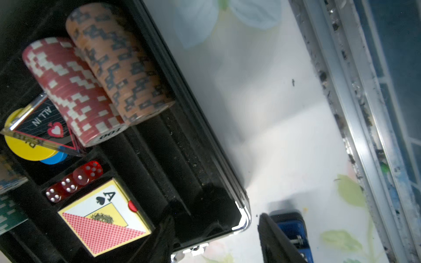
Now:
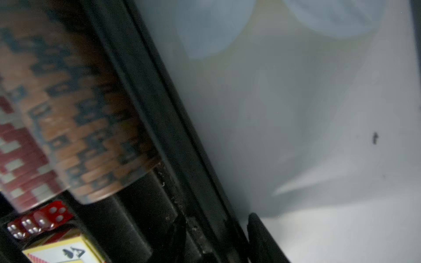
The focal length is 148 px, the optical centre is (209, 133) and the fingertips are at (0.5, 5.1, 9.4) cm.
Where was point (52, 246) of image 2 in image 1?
[86, 197]
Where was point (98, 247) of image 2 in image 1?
[125, 187]
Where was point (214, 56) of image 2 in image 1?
[198, 45]
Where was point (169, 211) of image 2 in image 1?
[176, 153]
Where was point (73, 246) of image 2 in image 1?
[105, 191]
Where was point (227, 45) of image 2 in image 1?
[205, 38]
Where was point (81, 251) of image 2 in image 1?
[112, 193]
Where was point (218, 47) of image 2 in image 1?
[200, 39]
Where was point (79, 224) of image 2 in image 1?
[110, 172]
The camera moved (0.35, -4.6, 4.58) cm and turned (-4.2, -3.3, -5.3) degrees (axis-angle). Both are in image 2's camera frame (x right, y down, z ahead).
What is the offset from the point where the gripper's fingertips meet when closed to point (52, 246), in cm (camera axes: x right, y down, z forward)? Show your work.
Same point in image 1: (86, 197)
Lens distortion: small
Without the rotation = (86, 197) rotated by (4.2, 3.3, 5.3) degrees = (98, 172)
Shift in y = 172 − 246 = -74 px
Pixels from centre = 172 − 133 = 39 px
Depth = (focal length × move down − pixels from centre × move ahead) ÷ shift = (148 × (-4.6) − 39 × 4.58) ÷ (-74) = (-680.8 − 178.62) ÷ (-74) = -859.42 ÷ (-74) = 11.6 cm
Right of the camera ≈ -12.5 cm
Down from the camera ≈ 8.3 cm
Offset = (right, down, depth) − fingertips = (-12.5, 8.3, 11.6) − (0.5, 5.1, 9.4) = (-13.0, 3.2, 2.2) cm
Between the fingers? no
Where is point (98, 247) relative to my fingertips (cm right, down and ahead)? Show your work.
Same point in image 1: (125, 187)
Lens distortion: small
Without the rotation = (125, 187) rotated by (4.2, 3.3, 5.3) degrees = (134, 166)
Shift in y = 166 − 247 = -81 px
Pixels from centre = 166 − 133 = 33 px
Depth = (focal length × move down − pixels from centre × move ahead) ÷ shift = (148 × (-4.6) − 33 × 4.58) ÷ (-81) = (-680.8 − 151.14) ÷ (-81) = -831.94 ÷ (-81) = 10.3 cm
Right of the camera ≈ -7.8 cm
Down from the camera ≈ 7.5 cm
Offset = (right, down, depth) − fingertips = (-7.8, 7.5, 10.3) − (0.5, 5.1, 9.4) = (-8.3, 2.4, 0.9) cm
Between the fingers? no
